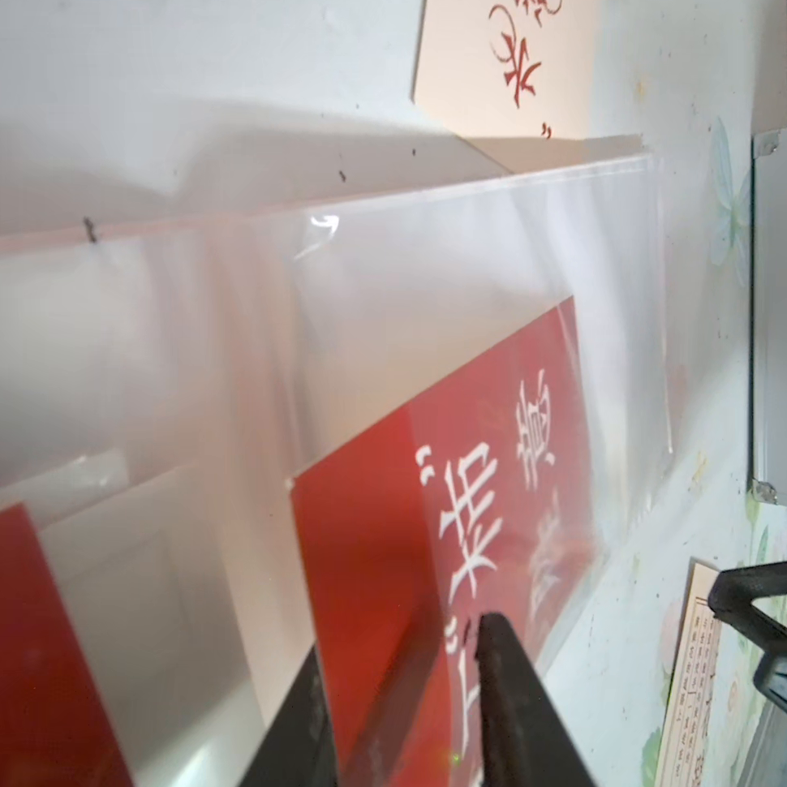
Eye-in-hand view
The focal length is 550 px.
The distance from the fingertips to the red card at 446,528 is 25 mm.
